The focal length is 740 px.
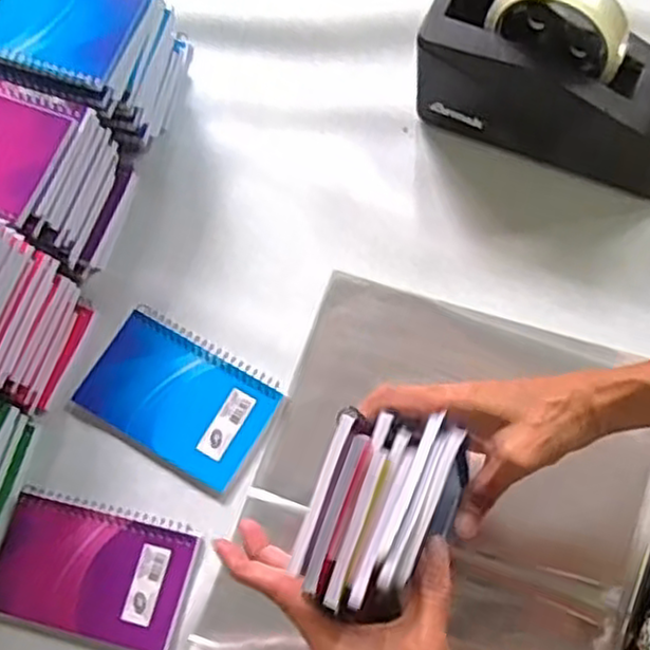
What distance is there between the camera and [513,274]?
1.786 ft

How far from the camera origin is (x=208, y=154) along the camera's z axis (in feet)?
2.018

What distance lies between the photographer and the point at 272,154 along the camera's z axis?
61.0 centimetres

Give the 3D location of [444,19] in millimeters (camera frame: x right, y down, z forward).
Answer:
(81, -204, 517)

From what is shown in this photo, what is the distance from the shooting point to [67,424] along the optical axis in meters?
0.546

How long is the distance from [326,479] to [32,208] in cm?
27.5

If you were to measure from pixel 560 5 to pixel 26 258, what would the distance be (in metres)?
0.376

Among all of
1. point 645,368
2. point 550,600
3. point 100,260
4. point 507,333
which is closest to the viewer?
point 645,368

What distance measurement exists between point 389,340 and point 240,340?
10.9 cm

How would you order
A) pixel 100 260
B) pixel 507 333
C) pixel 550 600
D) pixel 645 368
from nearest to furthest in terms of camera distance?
pixel 645 368
pixel 550 600
pixel 507 333
pixel 100 260

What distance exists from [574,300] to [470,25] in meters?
0.200

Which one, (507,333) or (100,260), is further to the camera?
(100,260)

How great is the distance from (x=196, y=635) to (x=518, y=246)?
35.5 cm

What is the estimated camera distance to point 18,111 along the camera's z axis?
523 mm

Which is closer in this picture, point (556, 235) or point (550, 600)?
point (550, 600)

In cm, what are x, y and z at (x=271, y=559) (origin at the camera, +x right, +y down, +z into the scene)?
(-3.1, 13.4, 41.9)

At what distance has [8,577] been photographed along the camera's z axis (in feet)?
1.685

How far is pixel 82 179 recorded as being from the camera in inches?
21.36

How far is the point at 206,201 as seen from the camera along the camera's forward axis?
600mm

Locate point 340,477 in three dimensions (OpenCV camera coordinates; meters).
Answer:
(0.008, 0.076, 0.367)

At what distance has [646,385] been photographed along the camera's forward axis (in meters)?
0.390

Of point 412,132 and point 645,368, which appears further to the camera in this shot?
point 412,132

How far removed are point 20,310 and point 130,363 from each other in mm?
86
